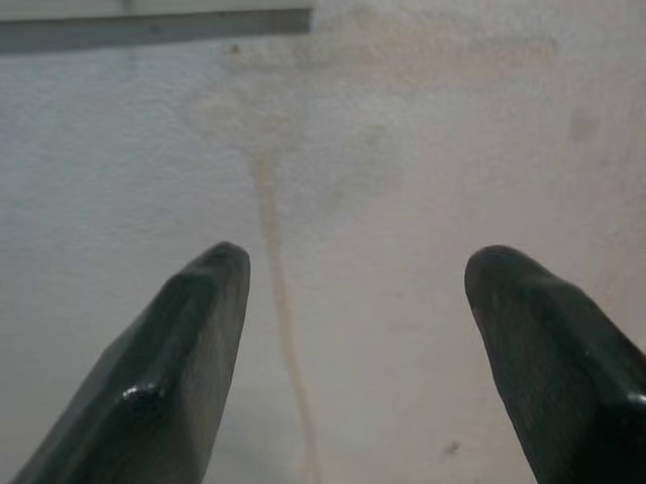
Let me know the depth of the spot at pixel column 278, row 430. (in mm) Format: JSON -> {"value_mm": 307}
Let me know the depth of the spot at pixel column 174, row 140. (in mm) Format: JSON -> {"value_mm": 188}
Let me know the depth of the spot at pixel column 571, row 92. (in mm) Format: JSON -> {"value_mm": 196}
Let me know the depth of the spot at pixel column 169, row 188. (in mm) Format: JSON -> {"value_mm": 199}
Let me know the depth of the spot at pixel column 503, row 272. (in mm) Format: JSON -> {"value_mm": 86}
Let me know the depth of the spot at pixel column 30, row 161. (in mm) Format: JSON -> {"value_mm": 185}
